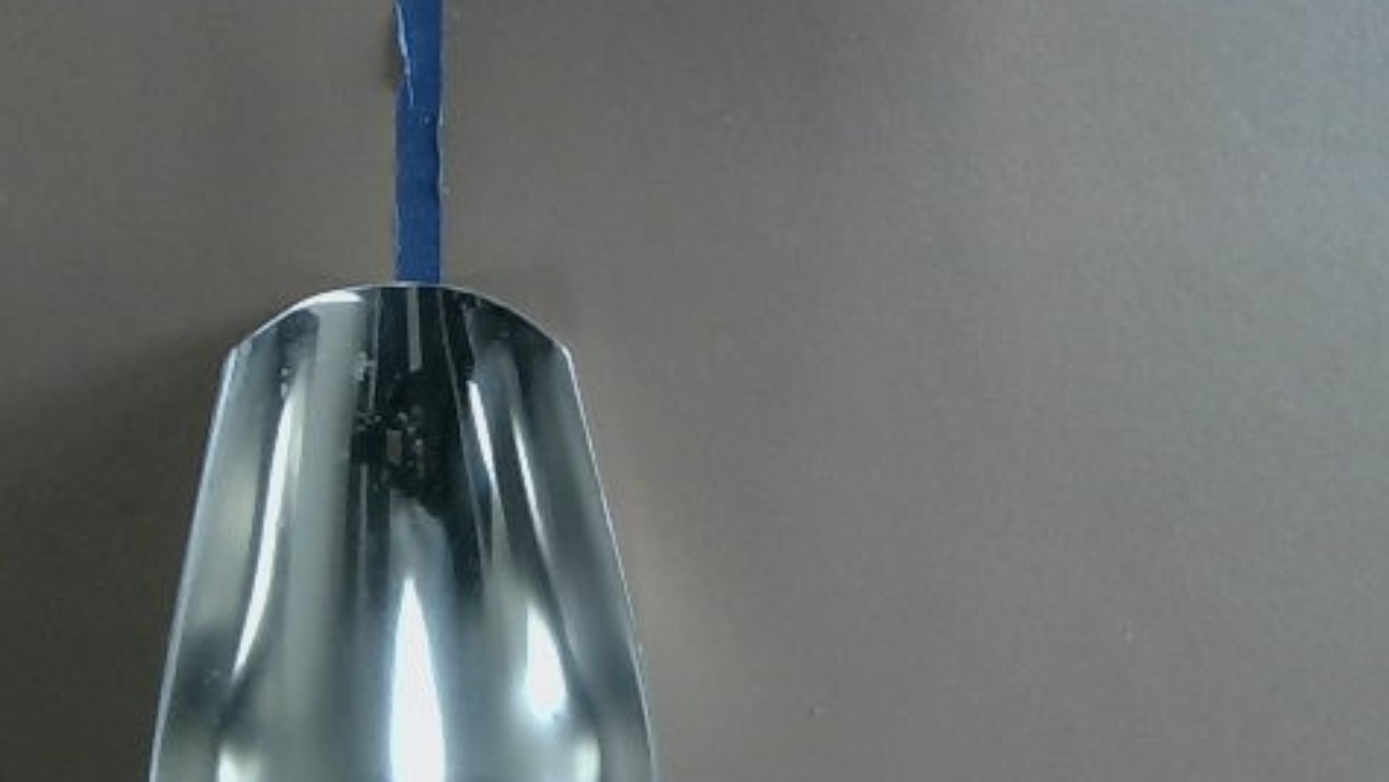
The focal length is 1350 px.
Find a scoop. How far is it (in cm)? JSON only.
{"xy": [402, 754], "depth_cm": 27.1}
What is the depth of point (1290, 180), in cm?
30.5
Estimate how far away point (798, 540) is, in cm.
30.3
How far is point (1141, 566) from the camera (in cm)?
30.7
